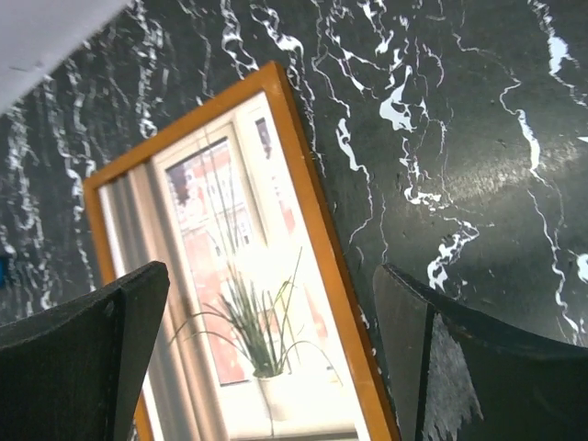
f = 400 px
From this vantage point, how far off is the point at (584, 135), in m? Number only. 0.294
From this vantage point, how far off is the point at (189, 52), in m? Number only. 0.480
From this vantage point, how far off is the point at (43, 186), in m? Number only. 0.632
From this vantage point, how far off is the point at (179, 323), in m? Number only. 0.477
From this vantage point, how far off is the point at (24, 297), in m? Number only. 0.663
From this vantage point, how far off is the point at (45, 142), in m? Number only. 0.627
